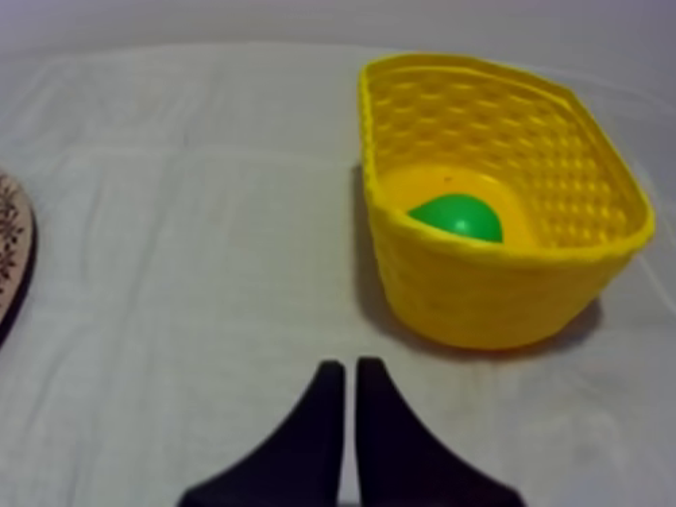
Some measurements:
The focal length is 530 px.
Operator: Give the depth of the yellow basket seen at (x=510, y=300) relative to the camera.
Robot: about 10.7 inches
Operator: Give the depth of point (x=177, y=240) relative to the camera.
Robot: about 14.4 inches
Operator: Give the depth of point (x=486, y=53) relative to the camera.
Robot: about 24.0 inches
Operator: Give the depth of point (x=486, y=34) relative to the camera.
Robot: about 23.4 inches
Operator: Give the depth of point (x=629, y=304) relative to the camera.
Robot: about 14.3 inches
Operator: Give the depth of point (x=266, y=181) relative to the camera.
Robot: about 16.6 inches
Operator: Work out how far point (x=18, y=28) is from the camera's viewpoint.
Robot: about 21.7 inches
